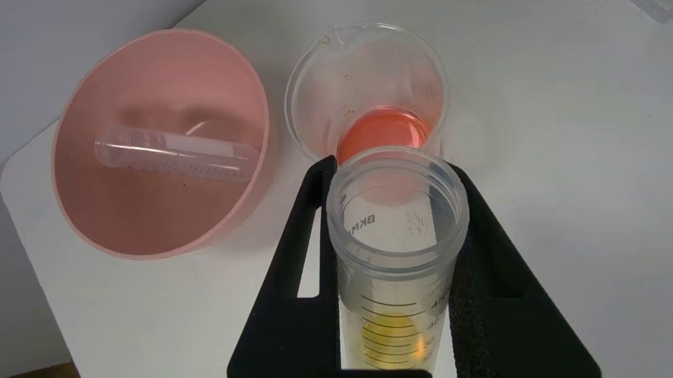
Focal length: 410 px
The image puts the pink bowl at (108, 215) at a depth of 28 cm.
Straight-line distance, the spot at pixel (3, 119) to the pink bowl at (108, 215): 15 cm.
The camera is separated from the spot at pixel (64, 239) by 35 cm.
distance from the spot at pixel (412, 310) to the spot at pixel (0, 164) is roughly 42 cm
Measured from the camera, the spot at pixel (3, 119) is 34 cm away.
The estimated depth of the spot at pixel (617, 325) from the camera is 25 cm.
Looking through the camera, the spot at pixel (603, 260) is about 25 cm away.
